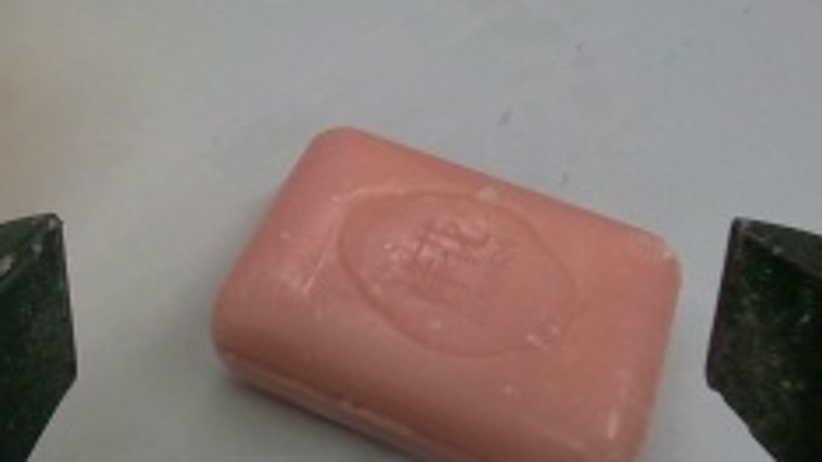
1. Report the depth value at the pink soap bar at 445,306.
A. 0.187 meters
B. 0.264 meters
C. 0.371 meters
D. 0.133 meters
D.
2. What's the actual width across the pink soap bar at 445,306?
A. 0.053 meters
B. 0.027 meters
A.
